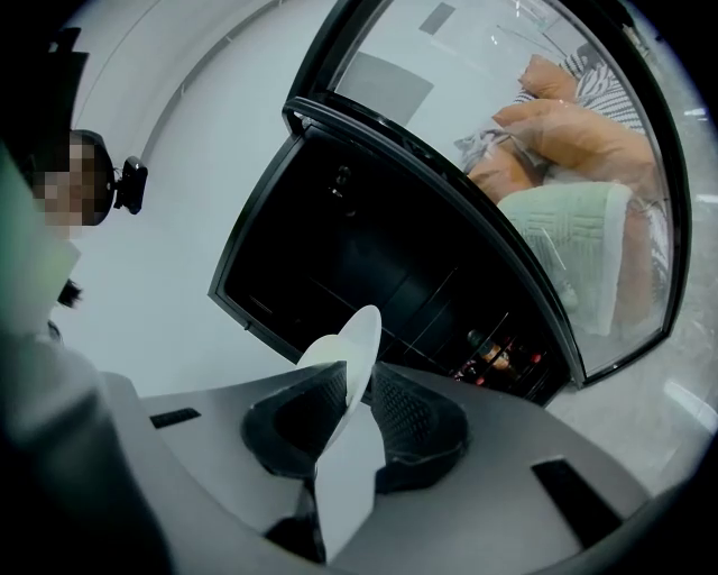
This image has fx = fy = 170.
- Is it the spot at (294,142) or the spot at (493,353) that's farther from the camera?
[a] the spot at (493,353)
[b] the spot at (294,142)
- a
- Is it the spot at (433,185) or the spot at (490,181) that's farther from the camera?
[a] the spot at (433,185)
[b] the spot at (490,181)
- b
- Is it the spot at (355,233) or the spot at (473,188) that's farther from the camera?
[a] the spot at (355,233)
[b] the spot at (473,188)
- a
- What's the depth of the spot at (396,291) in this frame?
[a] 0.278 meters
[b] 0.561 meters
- b
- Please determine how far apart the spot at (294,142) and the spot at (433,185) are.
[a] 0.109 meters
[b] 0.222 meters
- b
